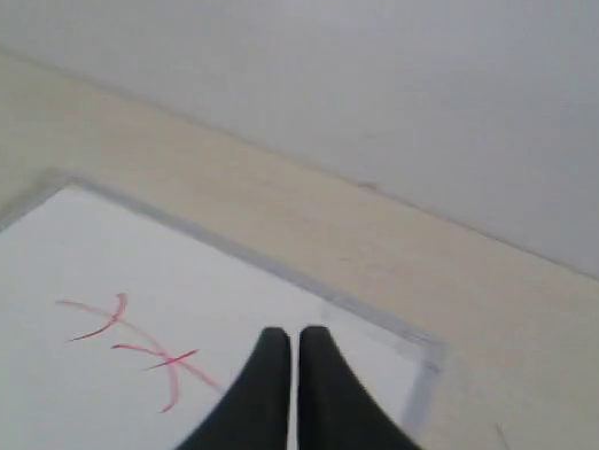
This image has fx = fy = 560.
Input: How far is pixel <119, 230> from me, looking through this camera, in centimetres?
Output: About 54.9 cm.
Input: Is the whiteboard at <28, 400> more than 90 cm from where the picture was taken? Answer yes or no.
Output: No
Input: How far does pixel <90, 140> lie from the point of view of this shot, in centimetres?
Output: The depth is 65.9 cm.
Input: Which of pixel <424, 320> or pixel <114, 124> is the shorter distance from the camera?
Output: Pretty sure it's pixel <424, 320>.
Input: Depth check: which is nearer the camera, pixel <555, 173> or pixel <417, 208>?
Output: Should be pixel <555, 173>.
